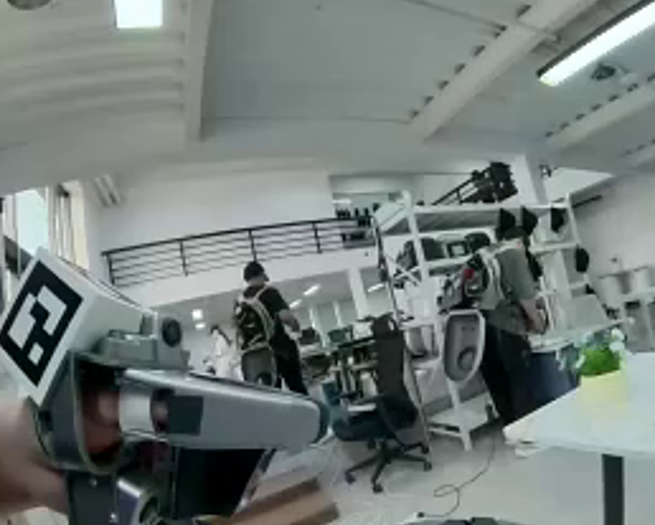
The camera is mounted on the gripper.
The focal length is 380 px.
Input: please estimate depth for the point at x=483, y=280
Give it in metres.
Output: 2.237 m
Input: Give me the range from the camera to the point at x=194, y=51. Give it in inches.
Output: 82.9 in
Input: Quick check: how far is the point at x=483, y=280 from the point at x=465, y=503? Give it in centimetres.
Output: 135.4 cm
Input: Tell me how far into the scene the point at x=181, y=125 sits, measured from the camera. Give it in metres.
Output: 3.077 m
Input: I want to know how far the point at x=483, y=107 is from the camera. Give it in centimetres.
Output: 349.9 cm
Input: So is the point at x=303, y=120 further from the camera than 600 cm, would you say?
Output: No
